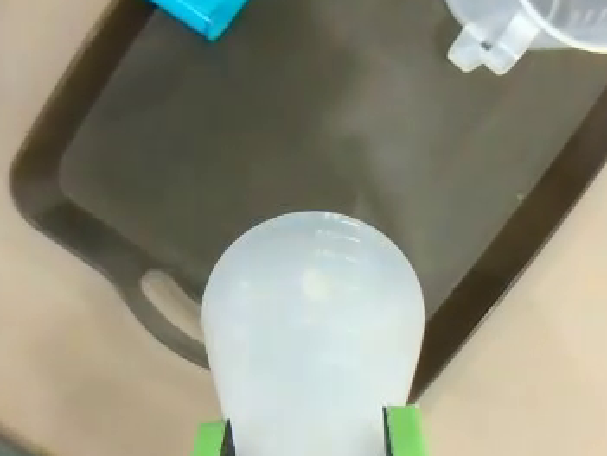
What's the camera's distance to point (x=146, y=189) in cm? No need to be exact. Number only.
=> 37
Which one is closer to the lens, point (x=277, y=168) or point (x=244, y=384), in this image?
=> point (x=244, y=384)
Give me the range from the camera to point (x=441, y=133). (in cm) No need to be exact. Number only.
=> 37
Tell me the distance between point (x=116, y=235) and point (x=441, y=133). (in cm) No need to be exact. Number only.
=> 21
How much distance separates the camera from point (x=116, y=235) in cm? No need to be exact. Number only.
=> 37
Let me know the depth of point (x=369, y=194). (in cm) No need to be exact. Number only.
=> 38
